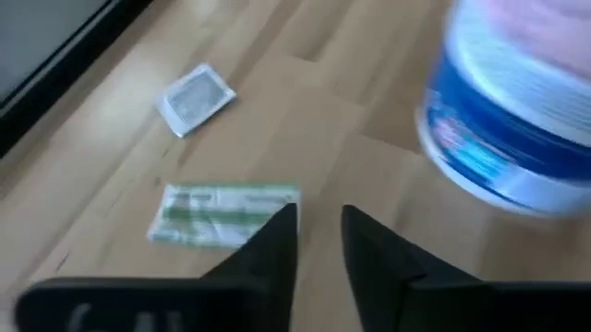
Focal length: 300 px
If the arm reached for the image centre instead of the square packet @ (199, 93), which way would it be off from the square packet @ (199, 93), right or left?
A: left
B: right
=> B
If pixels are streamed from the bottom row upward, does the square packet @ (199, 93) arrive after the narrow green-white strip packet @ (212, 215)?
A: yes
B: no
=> A
